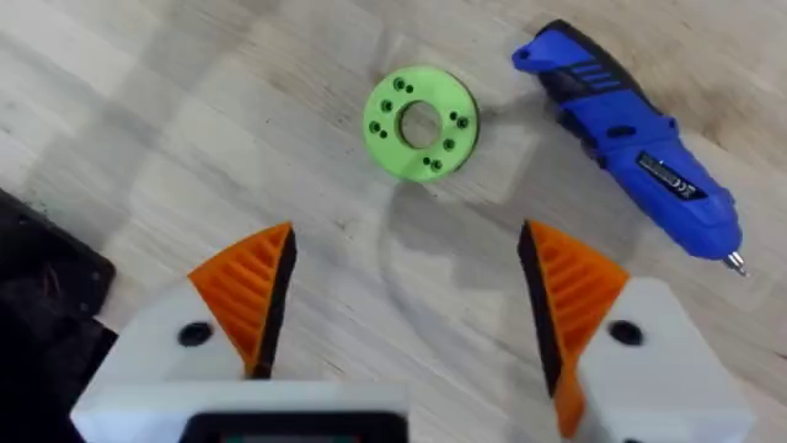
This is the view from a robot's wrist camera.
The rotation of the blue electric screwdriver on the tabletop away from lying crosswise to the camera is 45°.
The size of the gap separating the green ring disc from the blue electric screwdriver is 0.038 metres.
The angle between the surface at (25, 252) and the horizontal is 38°.
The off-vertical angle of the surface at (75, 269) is 76°.
